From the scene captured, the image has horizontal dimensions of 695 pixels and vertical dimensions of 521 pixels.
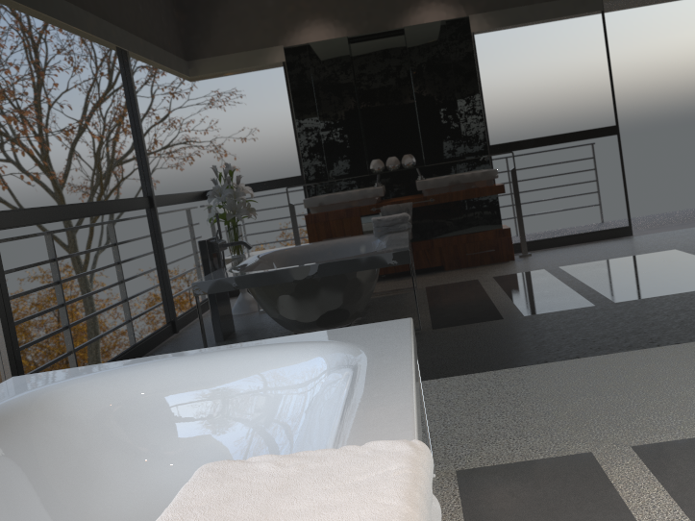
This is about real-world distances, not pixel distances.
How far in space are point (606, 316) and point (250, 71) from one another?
6.39 feet

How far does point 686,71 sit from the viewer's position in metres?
3.70

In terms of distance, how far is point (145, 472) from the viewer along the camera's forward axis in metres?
2.52

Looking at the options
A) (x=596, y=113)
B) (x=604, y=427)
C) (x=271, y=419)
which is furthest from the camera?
(x=596, y=113)

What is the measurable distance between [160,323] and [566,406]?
6.19 ft

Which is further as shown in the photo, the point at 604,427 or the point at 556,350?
the point at 556,350

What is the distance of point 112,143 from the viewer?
3908 millimetres

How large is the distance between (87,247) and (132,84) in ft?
2.55

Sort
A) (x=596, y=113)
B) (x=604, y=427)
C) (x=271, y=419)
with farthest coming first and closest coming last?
(x=596, y=113) > (x=604, y=427) > (x=271, y=419)

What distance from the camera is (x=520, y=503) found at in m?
2.38

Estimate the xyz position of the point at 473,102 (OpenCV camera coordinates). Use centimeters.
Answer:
(56, -70, 378)

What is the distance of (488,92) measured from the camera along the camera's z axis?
377cm

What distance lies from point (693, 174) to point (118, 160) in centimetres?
259

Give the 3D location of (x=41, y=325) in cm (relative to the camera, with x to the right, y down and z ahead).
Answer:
(-143, 30, 402)

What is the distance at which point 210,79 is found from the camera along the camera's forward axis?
12.6 ft

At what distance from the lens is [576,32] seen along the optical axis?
372 centimetres

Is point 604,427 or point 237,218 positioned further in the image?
point 237,218

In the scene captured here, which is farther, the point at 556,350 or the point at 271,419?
the point at 556,350

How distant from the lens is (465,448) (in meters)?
2.91

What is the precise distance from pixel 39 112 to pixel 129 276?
0.84 m

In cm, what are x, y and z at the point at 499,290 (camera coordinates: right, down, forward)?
(69, 14, 386)

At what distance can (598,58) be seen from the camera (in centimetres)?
372

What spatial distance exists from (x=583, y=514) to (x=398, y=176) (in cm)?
195
